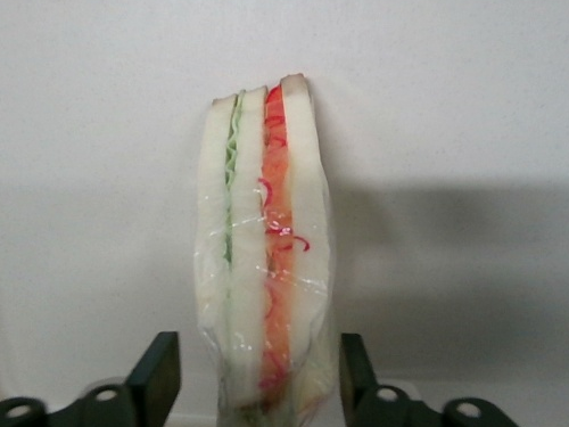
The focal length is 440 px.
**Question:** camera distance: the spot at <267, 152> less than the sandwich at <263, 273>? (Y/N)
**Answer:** N

